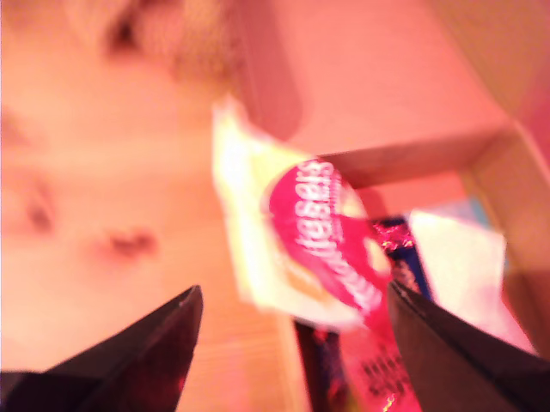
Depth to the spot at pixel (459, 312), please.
About 0.291 m.
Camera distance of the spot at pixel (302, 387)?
Looks like 0.207 m.
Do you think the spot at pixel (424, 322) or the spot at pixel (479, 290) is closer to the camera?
The spot at pixel (424, 322) sits closer.
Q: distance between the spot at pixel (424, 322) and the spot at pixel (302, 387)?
The distance is about 0.126 m.
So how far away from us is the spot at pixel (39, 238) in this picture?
That's 0.300 m.
